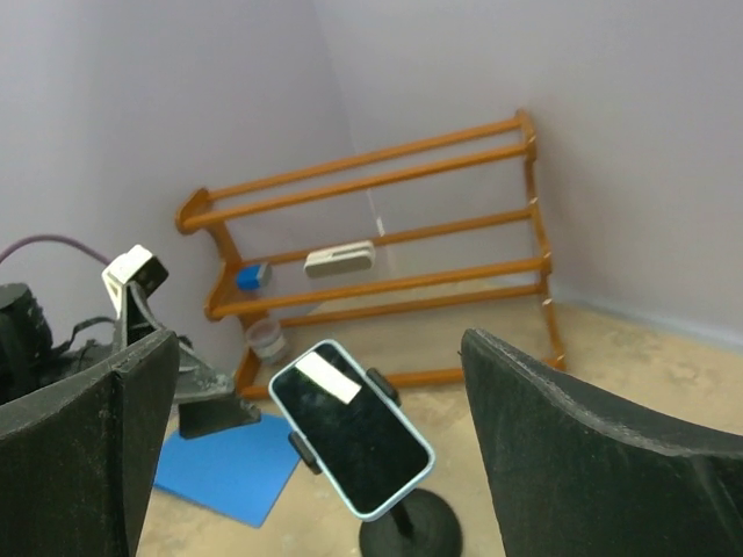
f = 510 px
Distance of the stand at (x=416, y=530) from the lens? Estimated at 53.9cm.
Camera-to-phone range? 38.4cm or so.
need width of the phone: Looks like 7.4cm.
